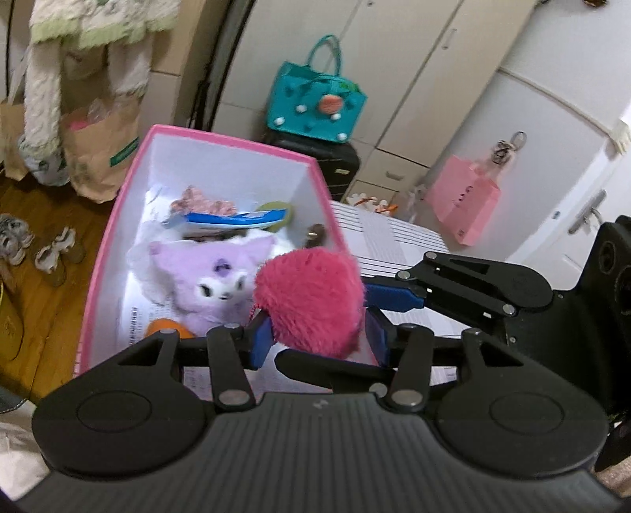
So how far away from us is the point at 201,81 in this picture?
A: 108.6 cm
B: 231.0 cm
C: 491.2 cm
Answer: A: 108.6 cm
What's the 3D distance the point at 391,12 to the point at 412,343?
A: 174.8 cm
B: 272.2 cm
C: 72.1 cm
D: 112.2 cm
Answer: D: 112.2 cm
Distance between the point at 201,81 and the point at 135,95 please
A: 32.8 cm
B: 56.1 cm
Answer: A: 32.8 cm
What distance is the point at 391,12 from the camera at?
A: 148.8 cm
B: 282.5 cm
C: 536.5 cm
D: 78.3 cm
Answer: D: 78.3 cm
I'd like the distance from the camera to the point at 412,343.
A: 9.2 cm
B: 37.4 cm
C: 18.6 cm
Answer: A: 9.2 cm
